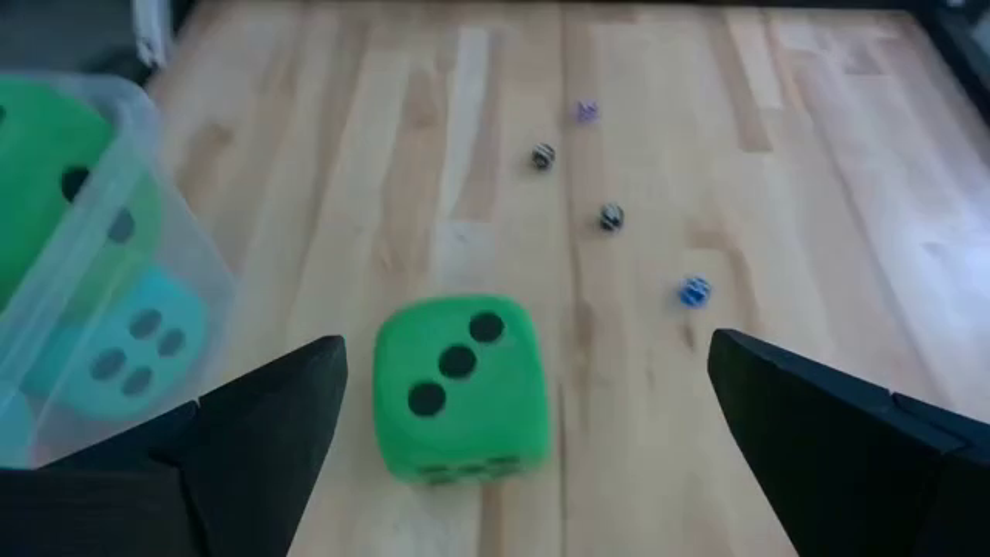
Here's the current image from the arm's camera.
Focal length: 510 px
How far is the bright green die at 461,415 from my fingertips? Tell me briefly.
It measures 4.7 in.
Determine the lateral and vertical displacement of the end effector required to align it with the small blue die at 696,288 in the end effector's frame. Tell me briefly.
Go 4.8 in to the right and 2.6 in down.
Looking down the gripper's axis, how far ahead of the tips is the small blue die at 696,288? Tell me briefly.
It's 8.1 in.
